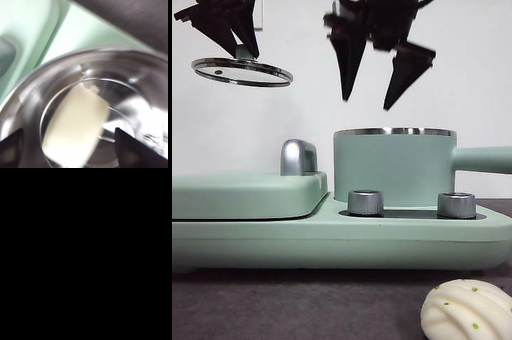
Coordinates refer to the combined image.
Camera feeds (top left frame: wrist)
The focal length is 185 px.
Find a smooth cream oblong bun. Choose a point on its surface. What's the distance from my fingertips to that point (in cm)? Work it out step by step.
Where the fingertips would meet: at (70, 134), depth: about 12.3 cm
Smooth cream oblong bun: at (76, 127), depth: about 13.0 cm
Ahead = object depth - fingertip depth = 13.0 - 12.3 = 0.7 cm
Right of the fingertips: about 0.4 cm
Down from the fingertips: about -0.3 cm
Straight-line distance = sqrt(ahead^2 + right^2 + down^2) = sqrt(0.7^2 + 0.4^2 + (-0.3)^2) = 0.9 cm
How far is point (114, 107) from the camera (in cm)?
16.3
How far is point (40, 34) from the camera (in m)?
0.165
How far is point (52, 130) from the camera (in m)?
0.133
